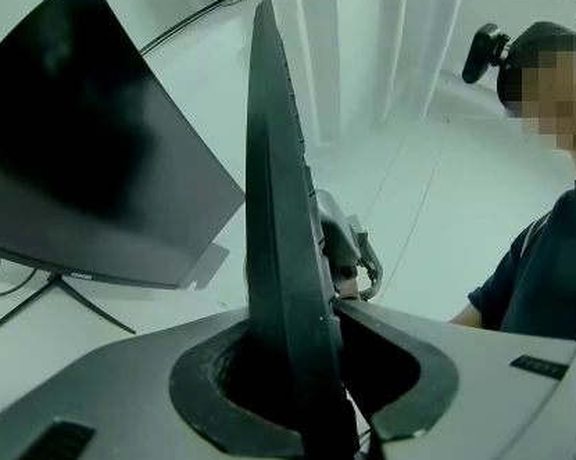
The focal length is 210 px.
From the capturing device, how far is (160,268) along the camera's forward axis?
1.670 ft

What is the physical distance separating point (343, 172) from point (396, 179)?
36.4 cm

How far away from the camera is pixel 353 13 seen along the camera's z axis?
0.602m

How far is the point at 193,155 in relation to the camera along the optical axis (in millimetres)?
403

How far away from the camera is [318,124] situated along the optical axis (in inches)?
51.16

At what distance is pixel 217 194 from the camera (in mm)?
535

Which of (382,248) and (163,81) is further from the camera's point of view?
(382,248)

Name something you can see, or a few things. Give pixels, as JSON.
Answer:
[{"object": "keyboard", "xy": [279, 263]}]

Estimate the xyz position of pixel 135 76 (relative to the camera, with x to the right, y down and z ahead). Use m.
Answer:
(-0.227, -0.211, 0.222)

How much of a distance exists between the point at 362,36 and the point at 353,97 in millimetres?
428

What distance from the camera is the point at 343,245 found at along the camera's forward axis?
175mm

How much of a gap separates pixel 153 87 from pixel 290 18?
2.431ft

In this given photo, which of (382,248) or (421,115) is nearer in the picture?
(421,115)

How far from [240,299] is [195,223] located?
0.685m

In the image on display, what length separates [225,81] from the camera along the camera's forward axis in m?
0.584

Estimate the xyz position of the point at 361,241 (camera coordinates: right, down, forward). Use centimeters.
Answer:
(7.9, 1.4, 22.0)

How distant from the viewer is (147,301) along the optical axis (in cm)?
58.9
